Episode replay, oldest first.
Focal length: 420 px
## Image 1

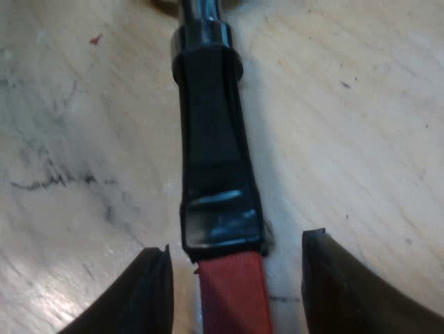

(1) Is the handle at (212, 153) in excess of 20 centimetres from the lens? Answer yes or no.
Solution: no
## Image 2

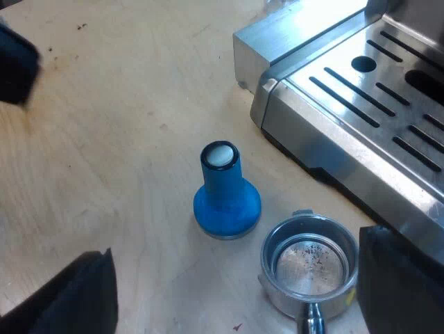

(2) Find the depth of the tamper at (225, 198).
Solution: 28.7 centimetres
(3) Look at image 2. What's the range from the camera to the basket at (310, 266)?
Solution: 27.7 centimetres
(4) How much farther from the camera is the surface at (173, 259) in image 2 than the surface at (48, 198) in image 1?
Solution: 14.5 centimetres
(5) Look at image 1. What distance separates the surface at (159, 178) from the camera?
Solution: 16.0 centimetres
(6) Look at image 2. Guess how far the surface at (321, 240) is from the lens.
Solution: 27.9 centimetres
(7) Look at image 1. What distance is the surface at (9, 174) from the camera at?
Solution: 16.3 centimetres
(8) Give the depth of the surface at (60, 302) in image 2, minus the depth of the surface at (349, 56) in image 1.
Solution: -9.0 centimetres
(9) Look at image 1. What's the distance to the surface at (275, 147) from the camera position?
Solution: 16.2 centimetres
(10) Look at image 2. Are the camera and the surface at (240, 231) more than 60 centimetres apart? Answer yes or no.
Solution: no
